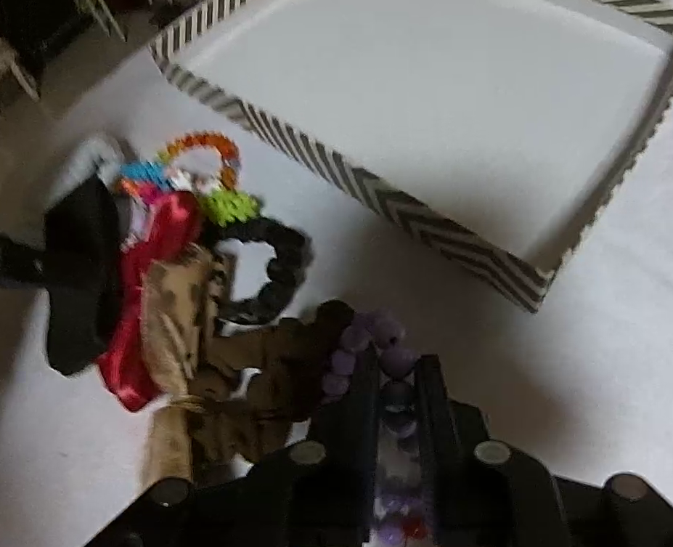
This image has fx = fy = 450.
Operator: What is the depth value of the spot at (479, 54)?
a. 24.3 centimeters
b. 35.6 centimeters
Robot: a
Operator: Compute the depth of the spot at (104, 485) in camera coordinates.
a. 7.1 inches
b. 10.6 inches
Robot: a
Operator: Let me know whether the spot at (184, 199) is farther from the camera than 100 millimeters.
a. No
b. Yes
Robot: b
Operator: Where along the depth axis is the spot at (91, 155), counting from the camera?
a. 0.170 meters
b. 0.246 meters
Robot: b
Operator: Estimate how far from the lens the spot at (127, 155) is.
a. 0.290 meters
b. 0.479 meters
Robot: a
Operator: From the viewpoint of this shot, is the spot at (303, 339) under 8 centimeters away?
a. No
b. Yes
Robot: a
